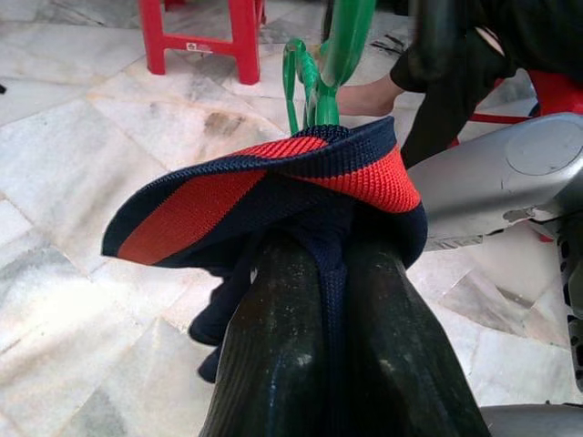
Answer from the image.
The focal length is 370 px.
* **measured depth of the point at 265,273 (inches):** 2.7
* **the point at 176,226 / the point at 552,327 distance (inches):** 46.1
* **farther from camera (the point at 470,207 vs the point at 201,135):** point at 201,135
* **shallower of the point at 64,235 and the point at 176,226:** point at 176,226
* **the point at 552,327 camera range (inches):** 38.1
* **the point at 6,76 depth (inches):** 41.6
* **dist the point at 470,207 to the point at 64,235 (inches):** 35.8
